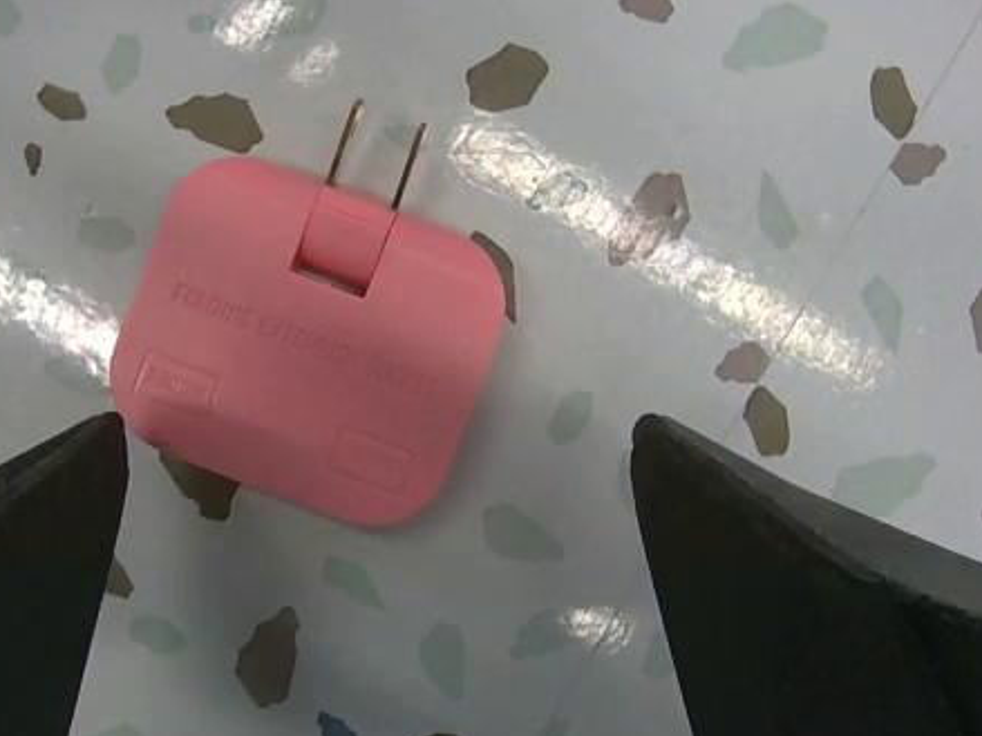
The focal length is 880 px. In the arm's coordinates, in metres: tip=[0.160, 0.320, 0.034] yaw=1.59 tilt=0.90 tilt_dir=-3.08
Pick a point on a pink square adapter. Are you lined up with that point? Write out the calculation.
Pink square adapter: at (309, 336)
Where the gripper would land if lowered straight down: (379, 433)
Gap right in the image ≈ -0.013 m
Gap up in the image ≈ 0.018 m
Image right, in the arm's axes = (cos(yaw), sin(yaw)) = (cos(1.59), sin(1.59)) = (-0.019, 1.000)
Image up, in the arm's axes = (-sin(yaw), cos(yaw)) = (-1.000, -0.019)
Move = gap right × image right + gap up × image up = -0.013 × (-0.019, 1.000) + 0.018 × (-1.000, -0.019) = (-0.018, -0.013) m
New position = tip + move = (0.160, 0.320) + (-0.018, -0.013) = (0.142, 0.307) m
Distance to move = √((-0.018)² + (-0.013)²) = 0.022 m
Lined up (within 0.02 m)? 0.022 ≥ 0.02, so no
